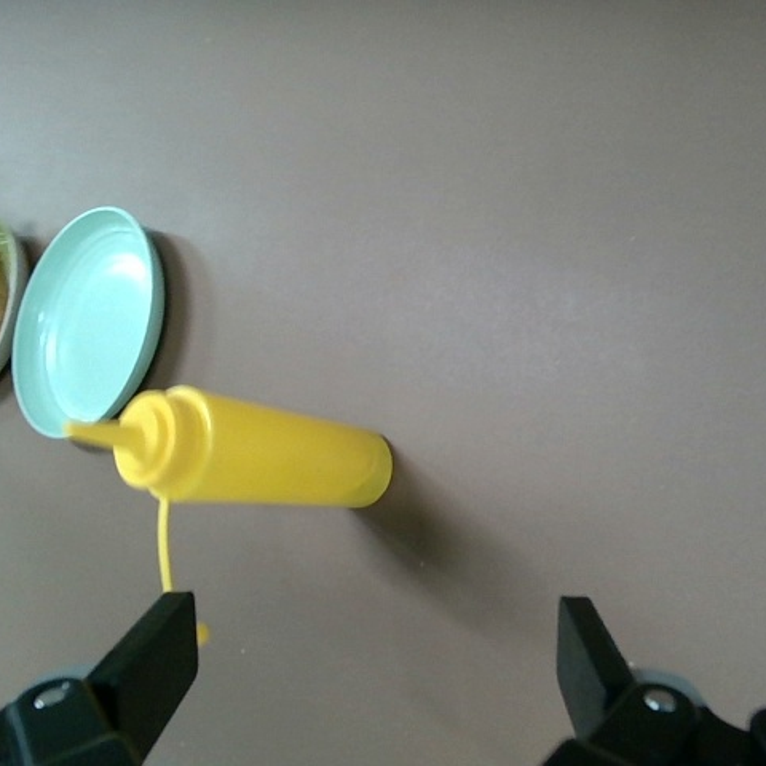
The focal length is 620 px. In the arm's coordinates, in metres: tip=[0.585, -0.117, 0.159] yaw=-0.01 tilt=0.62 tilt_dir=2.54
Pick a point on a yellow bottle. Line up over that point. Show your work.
Yellow bottle: at (260, 455)
Spot straight below the gripper: (565, 566)
Error right in the image ≈ -0.100 m
Error up in the image ≈ 0.052 m
Image right, in the arm's axes = (cos(yaw), sin(yaw)) = (cos(-0.01), sin(-0.01)) = (1.000, -0.010)
Image up, in the arm's axes = (-sin(yaw), cos(yaw)) = (0.010, 1.000)
Move = error right * image right + error up * image up = -0.100 * (1.000, -0.010) + 0.052 * (0.010, 1.000) = (-0.099, 0.053) m
New position = tip + move = (0.585, -0.117) + (-0.099, 0.053) = (0.486, -0.064) m
Distance to move = sqrt((-0.099)^2 + 0.053^2) = 0.112 m
Lined up before moving (within 0.02 m)? 0.112 >= 0.02, so no
